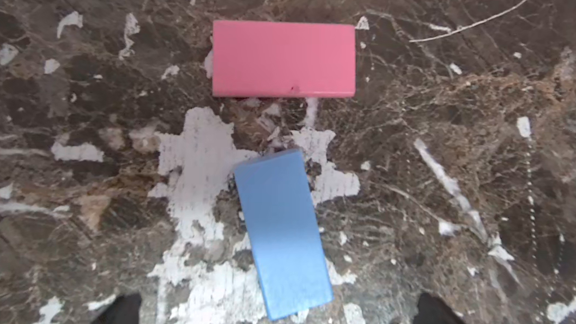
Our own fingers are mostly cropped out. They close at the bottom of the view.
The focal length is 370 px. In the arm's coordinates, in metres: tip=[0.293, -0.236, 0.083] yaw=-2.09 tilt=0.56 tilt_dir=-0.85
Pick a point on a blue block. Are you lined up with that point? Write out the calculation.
Blue block: at (269, 179)
Going straight down, the gripper lands at: (252, 251)
Error right in the picture ≈ 0.007 m
Error up in the picture ≈ 0.027 m
Picture right, in the arm's axes = (cos(yaw), sin(yaw)) = (cos(-2.09), sin(-2.09)) = (-0.496, -0.868)
Picture up, in the arm's axes = (-sin(yaw), cos(yaw)) = (0.868, -0.496)
Move = error right × picture right + error up × picture up = 0.007 × (-0.496, -0.868) + 0.027 × (0.868, -0.496) = (0.020, -0.019) m
Target = tip + move = (0.293, -0.236) + (0.020, -0.019) = (0.313, -0.255) m
Length of the move = √(0.020² + (-0.019)²) = 0.028 m
Lined up (within 0.02 m)? 0.028 ≥ 0.02, so no
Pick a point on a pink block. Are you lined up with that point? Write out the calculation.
Pink block: at (273, 59)
Going straight down, the gripper lands at: (252, 251)
Error right in the picture ≈ 0.008 m
Error up in the picture ≈ 0.073 m
Picture right, in the arm's axes = (cos(yaw), sin(yaw)) = (cos(-2.09), sin(-2.09)) = (-0.496, -0.868)
Picture up, in the arm's axes = (-sin(yaw), cos(yaw)) = (0.868, -0.496)
Move = error right × picture right + error up × picture up = 0.008 × (-0.496, -0.868) + 0.073 × (0.868, -0.496) = (0.059, -0.043) m
Target = tip + move = (0.293, -0.236) + (0.059, -0.043) = (0.352, -0.279) m
Length of the move = √(0.059² + (-0.043)²) = 0.073 m
Lined up (within 0.02 m)? 0.073 ≥ 0.02, so no
